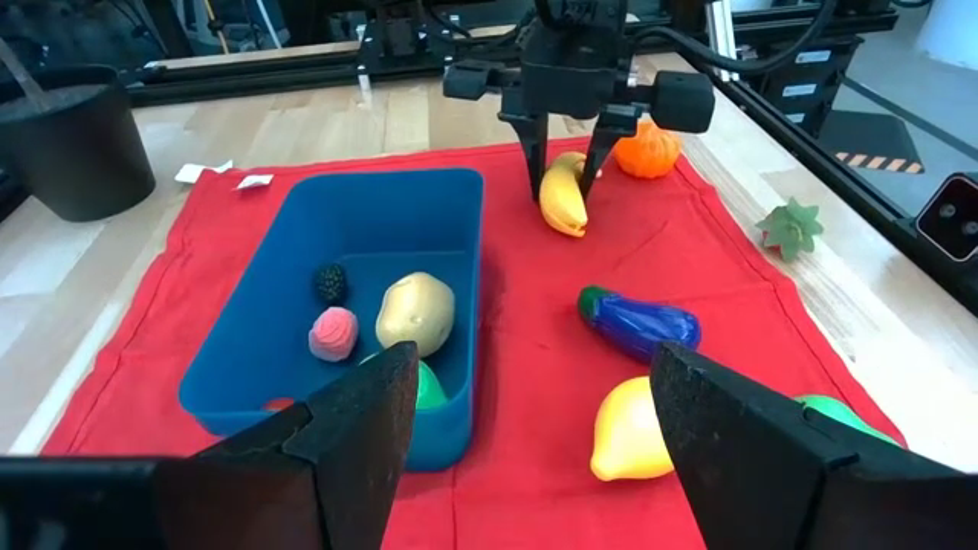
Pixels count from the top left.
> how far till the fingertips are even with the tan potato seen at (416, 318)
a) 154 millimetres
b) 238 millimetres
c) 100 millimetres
a
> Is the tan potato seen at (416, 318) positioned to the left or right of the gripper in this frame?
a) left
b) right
a
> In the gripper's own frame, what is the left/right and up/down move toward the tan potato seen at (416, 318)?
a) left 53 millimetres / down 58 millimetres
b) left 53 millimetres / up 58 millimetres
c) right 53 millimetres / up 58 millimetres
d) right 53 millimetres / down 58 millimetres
a
